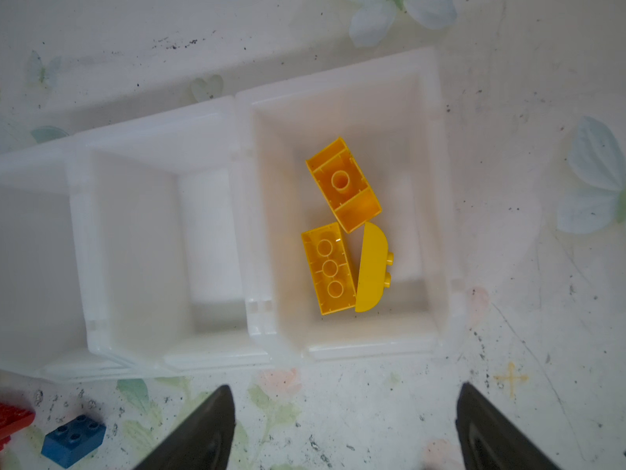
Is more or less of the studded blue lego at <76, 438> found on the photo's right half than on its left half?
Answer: less
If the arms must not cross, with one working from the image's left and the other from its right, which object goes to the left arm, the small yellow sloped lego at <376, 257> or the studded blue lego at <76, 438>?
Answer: the studded blue lego
